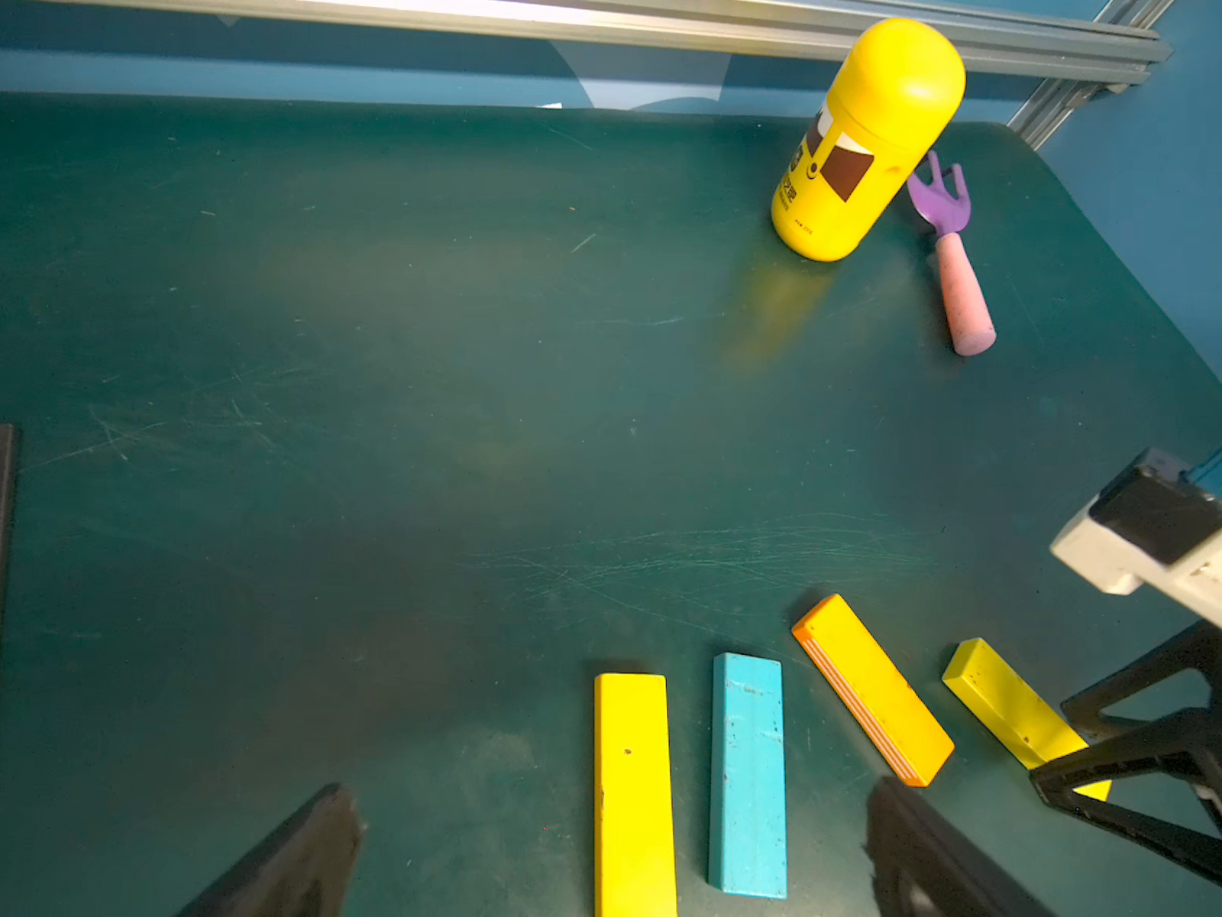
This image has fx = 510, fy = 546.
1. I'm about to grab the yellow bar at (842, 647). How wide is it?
1.2 inches
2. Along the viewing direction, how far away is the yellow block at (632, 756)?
8.2 inches
